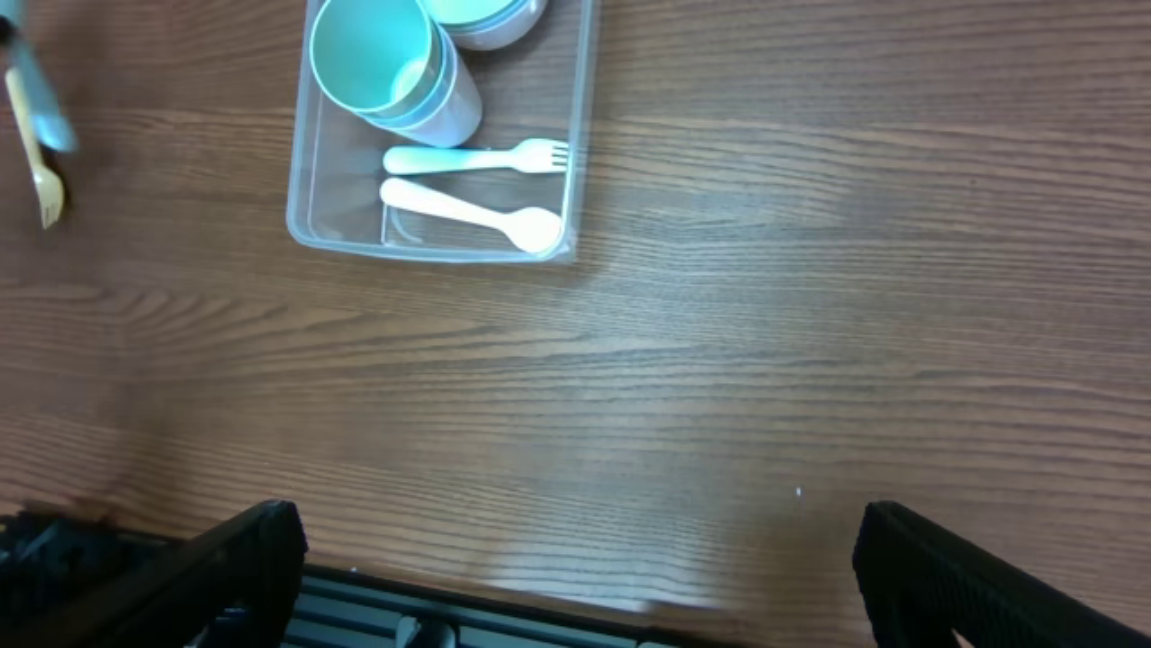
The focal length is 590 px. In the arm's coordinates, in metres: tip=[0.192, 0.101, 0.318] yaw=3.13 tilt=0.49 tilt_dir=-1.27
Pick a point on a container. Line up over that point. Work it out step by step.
Container: at (533, 80)
Where the gripper would land: (645, 385)
Error right in the image ≈ -0.086 m
Error up in the image ≈ 0.231 m
Image right, in the arm's axes = (cos(yaw), sin(yaw)) = (cos(3.13), sin(3.13)) = (-1.000, 0.012)
Image up, in the arm's axes = (-sin(yaw), cos(yaw)) = (-0.012, -1.000)
Move = error right * image right + error up * image up = -0.086 * (-1.000, 0.012) + 0.231 * (-0.012, -1.000) = (0.083, -0.232) m
Goal = tip + move = (0.192, 0.101) + (0.083, -0.232) = (0.275, -0.131) m
Length of the move = sqrt(0.083^2 + (-0.232)^2) = 0.246 m
Lined up to begin with (within 0.02 m)? 0.246 >= 0.02, so no
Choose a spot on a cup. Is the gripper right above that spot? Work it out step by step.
Cup: at (389, 71)
Where the gripper would land: (645, 385)
Error right in the image ≈ -0.166 m
Error up in the image ≈ 0.210 m
Image right, in the arm's axes = (cos(yaw), sin(yaw)) = (cos(3.13), sin(3.13)) = (-1.000, 0.012)
Image up, in the arm's axes = (-sin(yaw), cos(yaw)) = (-0.012, -1.000)
Move = error right * image right + error up * image up = -0.166 * (-1.000, 0.012) + 0.210 * (-0.012, -1.000) = (0.163, -0.212) m
Goal = tip + move = (0.192, 0.101) + (0.163, -0.212) = (0.355, -0.111) m
Length of the move = sqrt(0.163^2 + (-0.212)^2) = 0.267 m
Lined up (within 0.02 m)? 0.267 >= 0.02, so no
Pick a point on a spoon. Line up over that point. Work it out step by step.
Spoon: at (529, 225)
Where the gripper would land: (645, 385)
Error right in the image ≈ -0.083 m
Error up in the image ≈ 0.115 m
Image right, in the arm's axes = (cos(yaw), sin(yaw)) = (cos(3.13), sin(3.13)) = (-1.000, 0.012)
Image up, in the arm's axes = (-sin(yaw), cos(yaw)) = (-0.012, -1.000)
Move = error right * image right + error up * image up = -0.083 * (-1.000, 0.012) + 0.115 * (-0.012, -1.000) = (0.082, -0.116) m
Goal = tip + move = (0.192, 0.101) + (0.082, -0.116) = (0.274, -0.015) m
Length of the move = sqrt(0.082^2 + (-0.116)^2) = 0.142 m
Lined up to begin with (within 0.02 m)? 0.142 >= 0.02, so no
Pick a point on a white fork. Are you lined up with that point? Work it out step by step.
White fork: at (542, 155)
Where the gripper would land: (645, 385)
Error right in the image ≈ -0.074 m
Error up in the image ≈ 0.166 m
Image right, in the arm's axes = (cos(yaw), sin(yaw)) = (cos(3.13), sin(3.13)) = (-1.000, 0.012)
Image up, in the arm's axes = (-sin(yaw), cos(yaw)) = (-0.012, -1.000)
Move = error right * image right + error up * image up = -0.074 * (-1.000, 0.012) + 0.166 * (-0.012, -1.000) = (0.072, -0.167) m
Goal = tip + move = (0.192, 0.101) + (0.072, -0.167) = (0.264, -0.066) m
Length of the move = sqrt(0.072^2 + (-0.167)^2) = 0.182 m
Lined up (within 0.02 m)? 0.182 >= 0.02, so no
